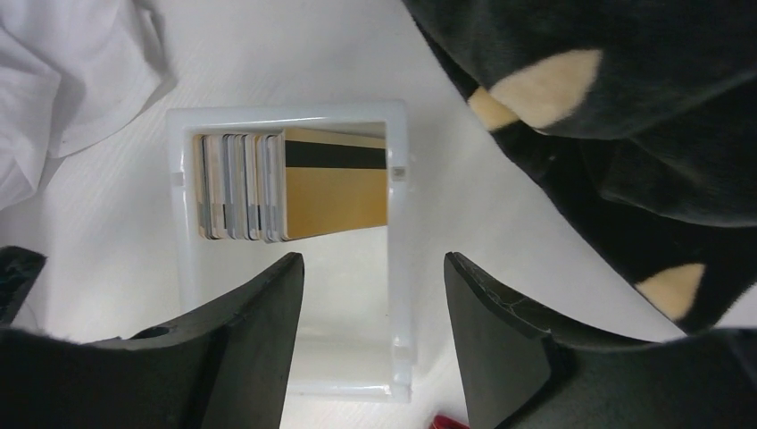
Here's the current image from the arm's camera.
is the white plastic box at pixel [398, 223] on the left of the claw? Reply YES or NO.
NO.
In the wrist camera's frame, what's the left/right, up/down and forward/back translation from the credit cards at pixel [268, 186] to the white plastic box at pixel [398, 223]? (Unit: centimeters)
6.5 to the right / 1.9 down / 0.4 back
